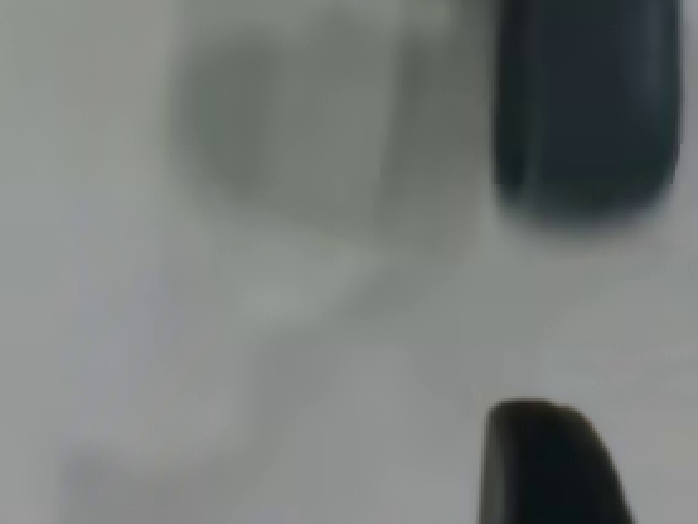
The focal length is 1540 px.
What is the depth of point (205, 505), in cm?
26.0
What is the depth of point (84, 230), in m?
0.260
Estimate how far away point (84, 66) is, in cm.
25.9
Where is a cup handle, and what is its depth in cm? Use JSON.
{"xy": [590, 74], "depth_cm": 21.4}
